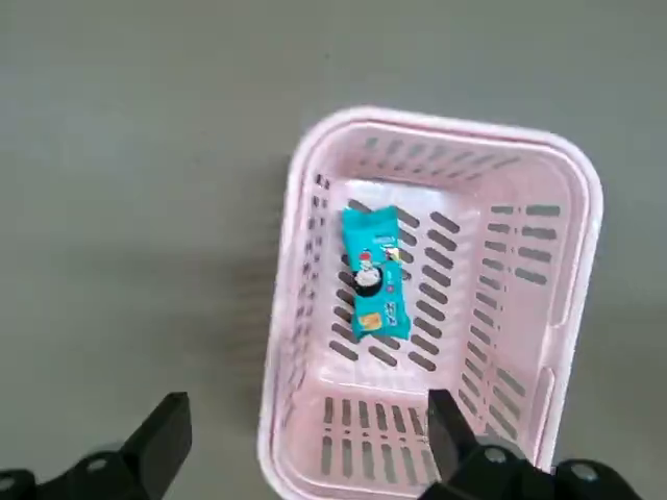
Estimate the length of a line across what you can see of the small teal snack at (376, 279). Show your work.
Physical size ≈ 11.6 cm
Edge pixels: (369, 212), (382, 335)
Size in pixels = sqrt((382 - 369)^2 + (335 - 212)^2) = 124 px
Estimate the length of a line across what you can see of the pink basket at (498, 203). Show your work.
Physical size ≈ 19.9 cm
Edge pixels: (274, 296), (577, 332)
Size in pixels = sqrt((577 - 274)^2 + (332 - 296)^2) = 305 px
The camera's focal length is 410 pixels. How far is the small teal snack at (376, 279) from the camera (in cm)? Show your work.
Depth = focal length * physical size / size in pixels = 410 * 11.6 / 124 = 38.4 cm
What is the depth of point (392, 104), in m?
0.40
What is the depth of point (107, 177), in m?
0.40
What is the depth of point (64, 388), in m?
0.42
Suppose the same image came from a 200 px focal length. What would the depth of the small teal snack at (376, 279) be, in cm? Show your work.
Depth = focal length * physical size / size in pixels = 200 * 11.6 / 124 = 18.7 cm
